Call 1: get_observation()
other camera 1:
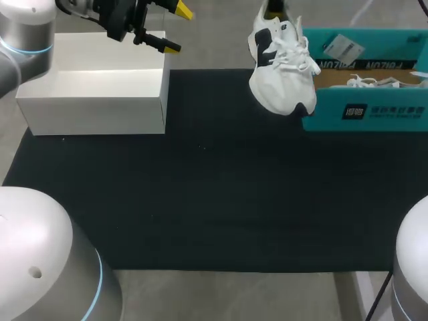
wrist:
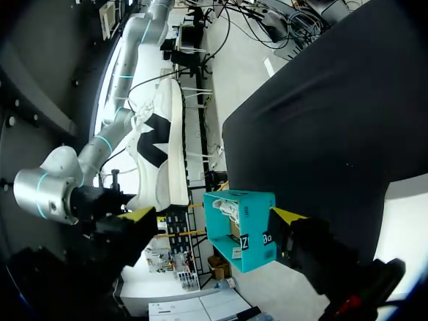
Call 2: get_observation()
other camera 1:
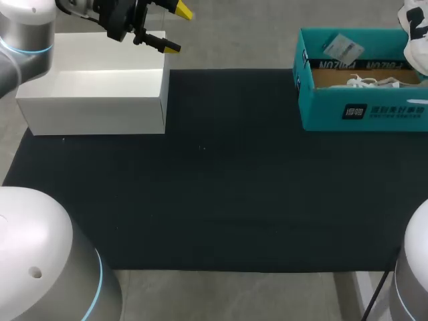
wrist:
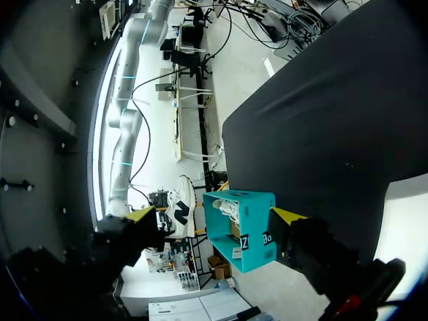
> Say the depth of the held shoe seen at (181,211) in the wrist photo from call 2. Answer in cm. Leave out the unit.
61.8
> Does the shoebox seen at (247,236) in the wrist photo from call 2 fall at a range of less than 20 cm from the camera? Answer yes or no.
no
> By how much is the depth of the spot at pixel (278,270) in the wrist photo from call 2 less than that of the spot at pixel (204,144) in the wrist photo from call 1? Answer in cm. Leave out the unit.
223.5
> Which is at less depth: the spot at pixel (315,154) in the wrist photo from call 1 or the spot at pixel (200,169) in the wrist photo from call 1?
spot at pixel (315,154) in the wrist photo from call 1
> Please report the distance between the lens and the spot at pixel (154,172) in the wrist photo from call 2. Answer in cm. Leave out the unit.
307.1
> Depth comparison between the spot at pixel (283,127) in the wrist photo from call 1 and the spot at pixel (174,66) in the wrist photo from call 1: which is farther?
spot at pixel (174,66) in the wrist photo from call 1
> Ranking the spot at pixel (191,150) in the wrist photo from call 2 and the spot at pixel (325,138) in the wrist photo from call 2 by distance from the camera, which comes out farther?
spot at pixel (191,150) in the wrist photo from call 2
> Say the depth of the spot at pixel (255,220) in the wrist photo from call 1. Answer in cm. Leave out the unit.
47.8
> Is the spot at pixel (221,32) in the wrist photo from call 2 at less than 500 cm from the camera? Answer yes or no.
yes
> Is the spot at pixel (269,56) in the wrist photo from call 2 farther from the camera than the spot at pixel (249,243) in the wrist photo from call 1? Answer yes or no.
yes
